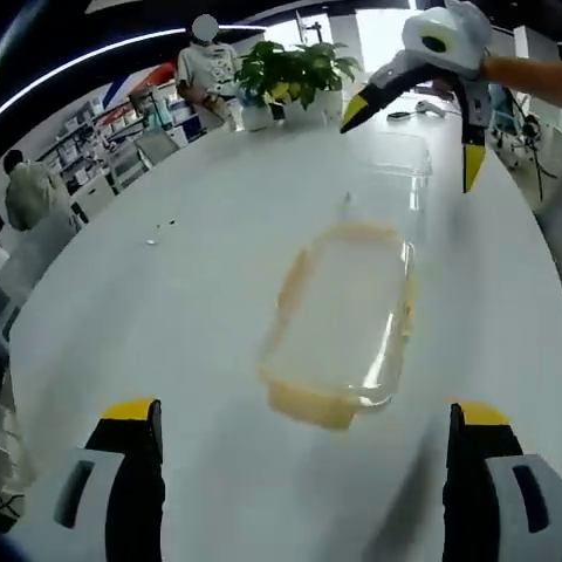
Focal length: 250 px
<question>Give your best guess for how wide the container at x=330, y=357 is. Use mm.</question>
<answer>To grasp the container at x=330, y=357, the gripper must open about 116 millimeters.</answer>
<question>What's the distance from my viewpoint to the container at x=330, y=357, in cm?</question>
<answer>The range from the camera to the container at x=330, y=357 is 18.6 centimeters.</answer>
